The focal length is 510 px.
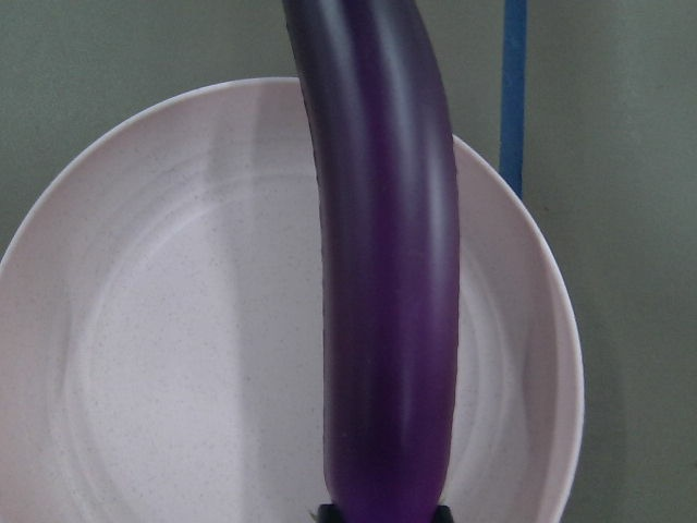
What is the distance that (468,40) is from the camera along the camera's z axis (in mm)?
225

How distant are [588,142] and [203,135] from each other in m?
0.162

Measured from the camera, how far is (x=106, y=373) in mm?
210

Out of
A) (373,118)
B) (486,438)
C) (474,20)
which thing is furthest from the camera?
(474,20)

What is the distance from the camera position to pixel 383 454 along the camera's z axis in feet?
0.460

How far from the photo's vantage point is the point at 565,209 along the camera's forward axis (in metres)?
0.211

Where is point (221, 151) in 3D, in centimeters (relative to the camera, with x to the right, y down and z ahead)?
(-5.3, -4.7, 21.1)

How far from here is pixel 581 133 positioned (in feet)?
0.709

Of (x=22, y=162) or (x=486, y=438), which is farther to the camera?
(x=22, y=162)

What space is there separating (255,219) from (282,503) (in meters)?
0.115

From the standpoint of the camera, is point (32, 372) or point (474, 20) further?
point (474, 20)

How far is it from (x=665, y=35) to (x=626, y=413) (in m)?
0.163

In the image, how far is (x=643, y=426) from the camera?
0.199 meters

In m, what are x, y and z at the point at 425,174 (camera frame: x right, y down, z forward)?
(0.021, -0.025, 0.139)

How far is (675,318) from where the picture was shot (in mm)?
203

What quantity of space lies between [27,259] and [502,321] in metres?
0.190

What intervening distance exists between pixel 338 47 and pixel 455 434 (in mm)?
146

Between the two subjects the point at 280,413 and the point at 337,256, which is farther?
the point at 280,413

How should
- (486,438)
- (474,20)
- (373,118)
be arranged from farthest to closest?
(474,20), (486,438), (373,118)

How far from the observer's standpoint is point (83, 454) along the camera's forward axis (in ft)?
0.674

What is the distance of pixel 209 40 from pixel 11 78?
97mm

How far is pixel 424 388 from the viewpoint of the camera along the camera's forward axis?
14.0 centimetres

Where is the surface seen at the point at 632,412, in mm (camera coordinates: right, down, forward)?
(112, 58, 200)
